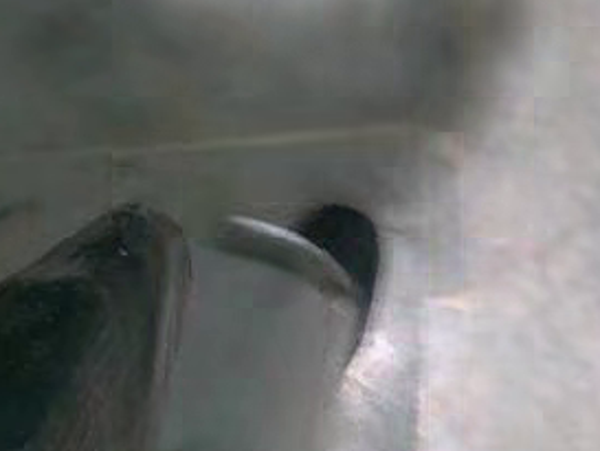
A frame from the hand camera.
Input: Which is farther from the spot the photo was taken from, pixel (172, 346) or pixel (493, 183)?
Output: That's pixel (493, 183).
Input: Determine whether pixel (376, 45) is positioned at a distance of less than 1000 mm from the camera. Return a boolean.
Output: True
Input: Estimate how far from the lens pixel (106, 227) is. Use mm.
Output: I'd estimate 94 mm.
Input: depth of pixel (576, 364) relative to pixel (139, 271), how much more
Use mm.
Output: 542 mm.
